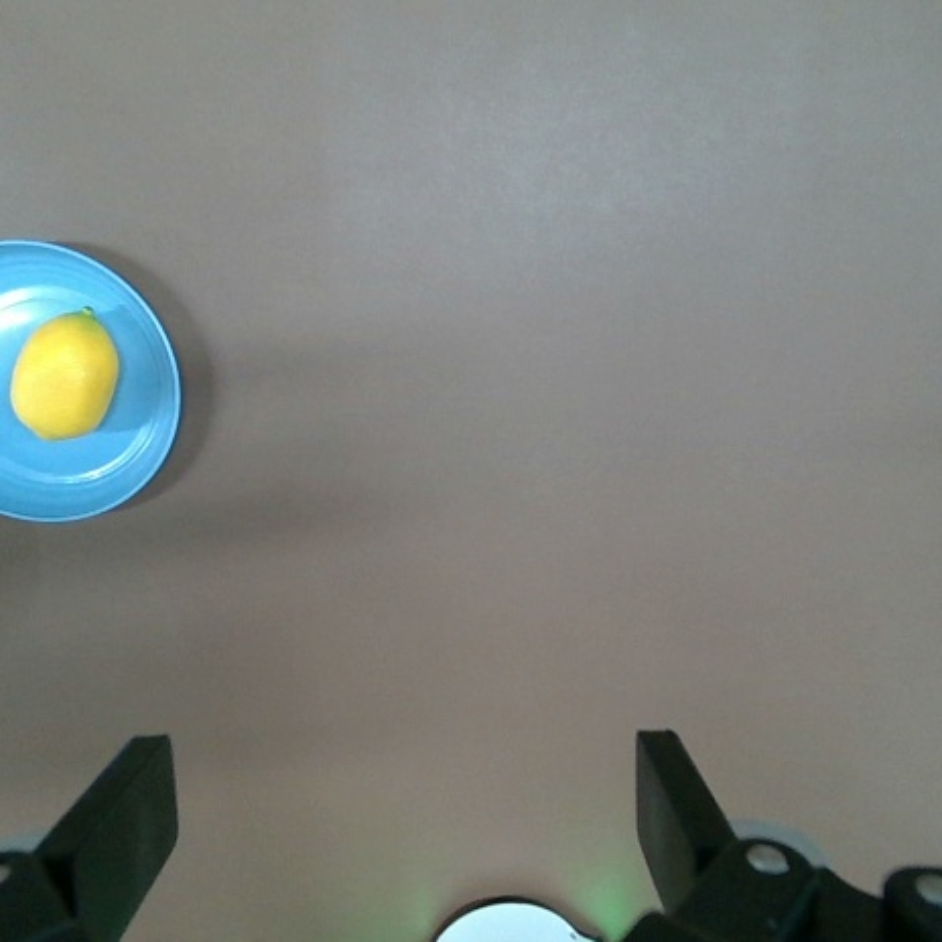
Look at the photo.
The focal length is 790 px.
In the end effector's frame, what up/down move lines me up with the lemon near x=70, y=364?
8.0 cm up

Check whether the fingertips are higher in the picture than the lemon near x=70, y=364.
no

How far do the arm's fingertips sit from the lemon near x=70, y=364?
approx 42.4 cm

